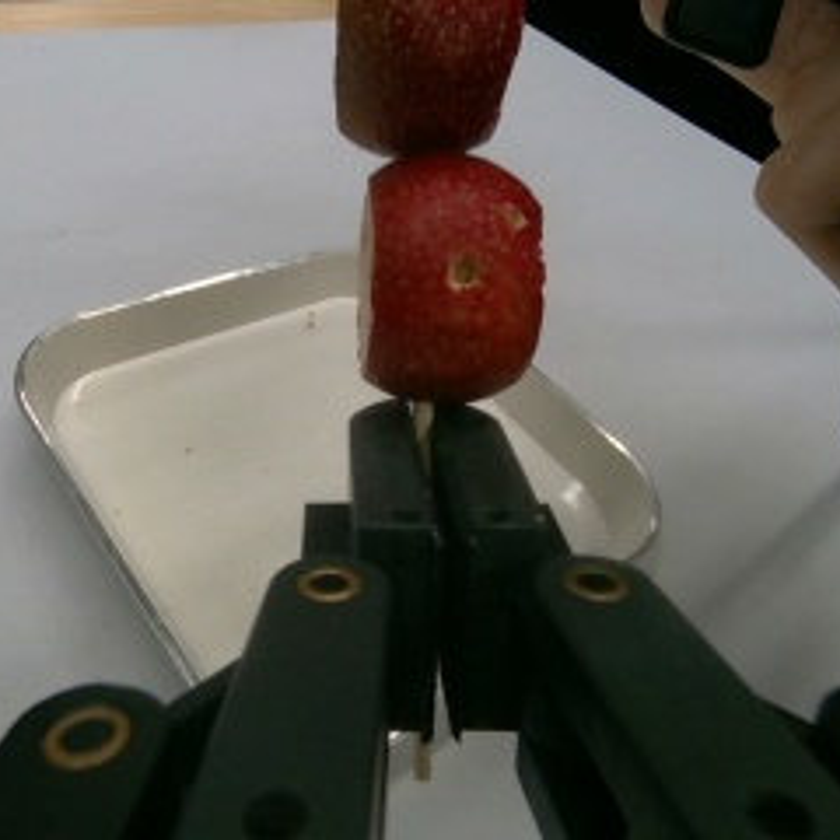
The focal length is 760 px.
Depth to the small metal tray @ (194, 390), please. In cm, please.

23.8 cm

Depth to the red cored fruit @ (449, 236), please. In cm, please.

8.9 cm

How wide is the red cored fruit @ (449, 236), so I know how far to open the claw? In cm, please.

2.3 cm

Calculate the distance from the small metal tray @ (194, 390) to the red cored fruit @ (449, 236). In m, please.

0.161 m

